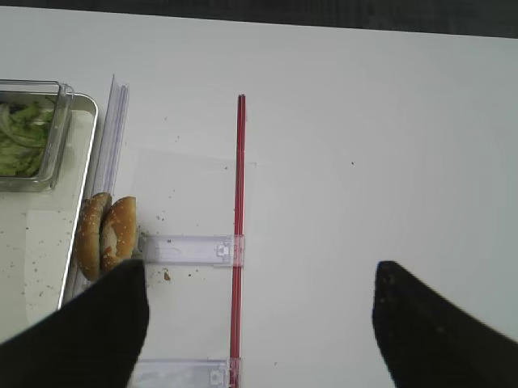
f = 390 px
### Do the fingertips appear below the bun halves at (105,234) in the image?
Yes.

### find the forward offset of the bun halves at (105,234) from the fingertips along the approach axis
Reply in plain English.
The forward distance from the fingertips along the approach axis to the bun halves at (105,234) is 9.8 inches.

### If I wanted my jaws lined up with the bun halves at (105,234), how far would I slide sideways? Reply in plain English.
Relative to the jaws, the side-to-side position of the bun halves at (105,234) is 6.0 inches to the left.

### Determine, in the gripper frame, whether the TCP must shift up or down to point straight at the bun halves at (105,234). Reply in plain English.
To aim directly at the bun halves at (105,234), the end effector must shift, in its own frame, down.

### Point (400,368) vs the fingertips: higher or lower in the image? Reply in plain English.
Point (400,368) is lower in the image.

